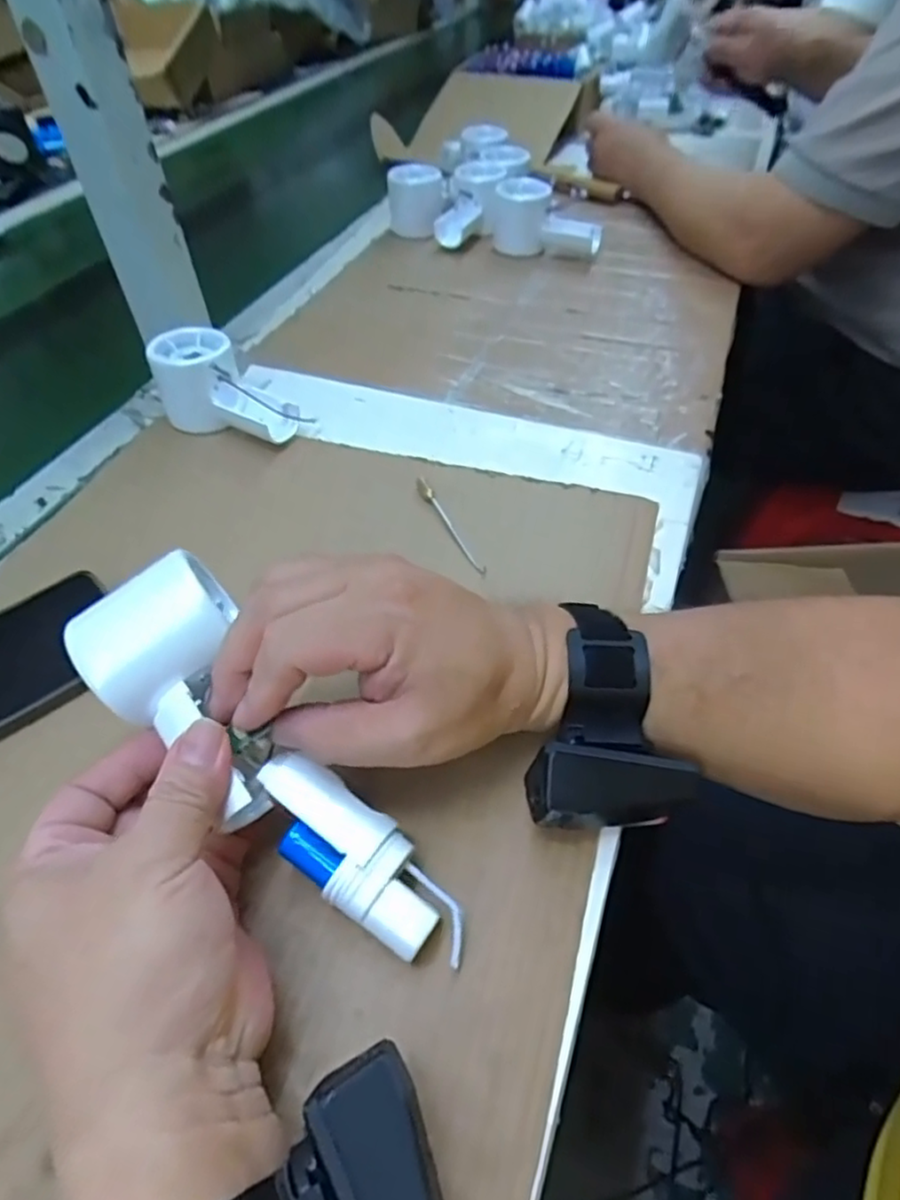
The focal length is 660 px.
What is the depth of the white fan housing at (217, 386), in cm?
48.5
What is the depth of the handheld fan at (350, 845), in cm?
27.5
